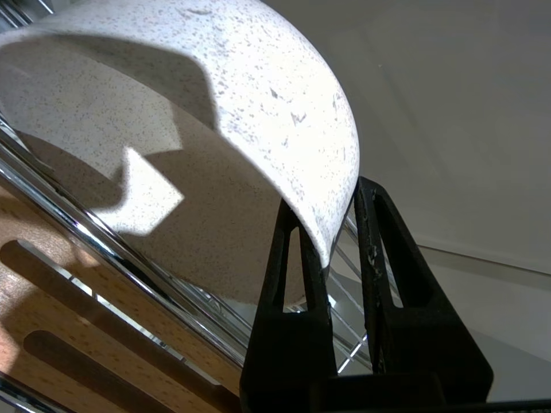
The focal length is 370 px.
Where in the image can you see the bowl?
(182, 132)

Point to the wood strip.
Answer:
(28, 253)

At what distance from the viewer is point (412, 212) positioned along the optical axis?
13.31 inches

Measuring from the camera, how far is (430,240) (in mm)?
351

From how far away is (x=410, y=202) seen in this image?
0.328m

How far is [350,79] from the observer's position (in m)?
0.262
